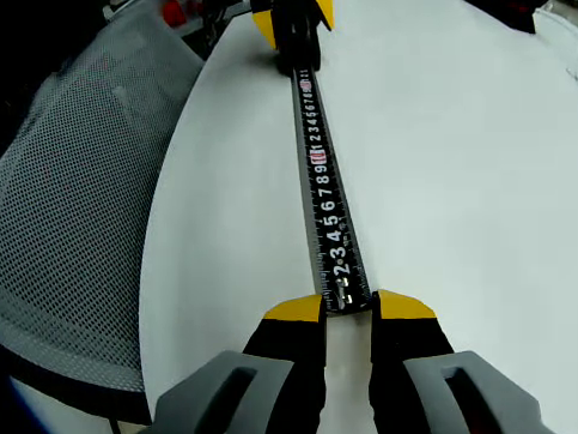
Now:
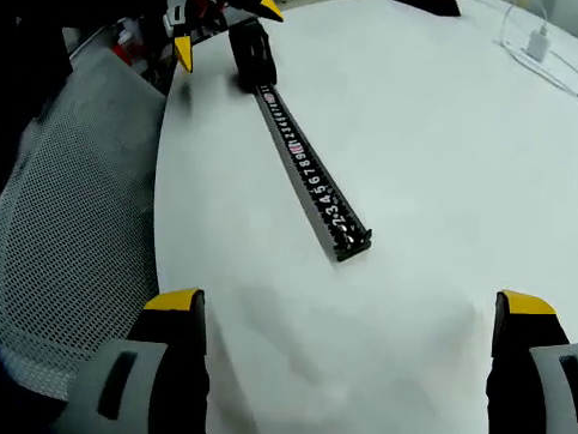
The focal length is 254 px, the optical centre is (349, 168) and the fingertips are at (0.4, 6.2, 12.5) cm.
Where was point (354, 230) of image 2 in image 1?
[356, 290]
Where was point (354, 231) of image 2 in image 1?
[356, 291]
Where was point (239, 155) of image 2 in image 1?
[256, 147]
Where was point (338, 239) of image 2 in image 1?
[333, 293]
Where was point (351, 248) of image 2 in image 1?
[345, 309]
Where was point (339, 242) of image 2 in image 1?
[333, 296]
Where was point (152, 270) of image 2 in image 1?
[139, 252]
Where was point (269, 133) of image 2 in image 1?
[294, 129]
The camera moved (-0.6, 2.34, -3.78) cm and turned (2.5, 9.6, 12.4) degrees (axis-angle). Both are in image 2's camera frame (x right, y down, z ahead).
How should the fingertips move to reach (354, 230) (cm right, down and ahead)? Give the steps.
Same point in image 1: (356, 290)
Lens distortion: too large to triangulate
Depth by eye ≈ 15.8 cm
Right of the camera = (x - centre x) × depth / focal length = (354 - 349) × 15.8 / 254 = 0.3 cm
Down from the camera = (y - centre y) × depth / focal length = (230 - 168) × 15.8 / 254 = 3.9 cm
Offset = (right, down, depth) - fingertips = (0.3, 3.9, 15.8) - (0.4, 6.2, 12.5) = (-0.1, -2.3, 3.3) cm
Between the fingers? no
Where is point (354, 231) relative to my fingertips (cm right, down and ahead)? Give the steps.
Same point in image 1: (356, 291)
Lens distortion: small
Corrected for the turn = (356, 291) rotated by (-2.5, -9.6, -12.4) degrees = (341, 305)
Parallax in y = 305 - 231 = 74 px
Pixels from centre = 305 - 168 = 137 px
Depth = (focal length × move down - pixels from centre × move ahead) / parallax = (254 × 2.34 - 137 × (-3.78)) / 74 = (594.36 - (-517.86)) / 74 = 1112.22 / 74 = 15.0 cm
Right of the camera = (x - centre x) × depth / focal length = (354 - 349) × 15.0 / 254 = 0.3 cm
Down from the camera = (y - centre y) × depth / focal length = (231 - 168) × 15.0 / 254 = 3.7 cm
Offset = (right, down, depth) - fingertips = (0.3, 3.7, 15.0) - (0.4, 6.2, 12.5) = (-0.1, -2.5, 2.5) cm
Between the fingers? no
